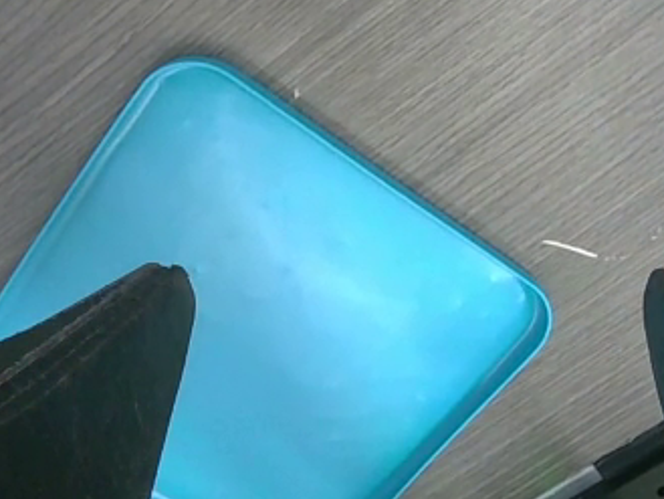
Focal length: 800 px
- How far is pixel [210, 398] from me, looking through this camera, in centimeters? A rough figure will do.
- About 35 centimeters
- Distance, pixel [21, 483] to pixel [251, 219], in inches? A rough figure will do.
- About 9 inches
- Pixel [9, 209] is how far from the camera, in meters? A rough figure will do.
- About 0.31 meters
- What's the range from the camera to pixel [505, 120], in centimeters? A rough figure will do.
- About 29 centimeters
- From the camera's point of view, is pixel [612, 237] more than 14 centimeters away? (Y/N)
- Y
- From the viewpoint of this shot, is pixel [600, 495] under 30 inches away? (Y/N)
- Y
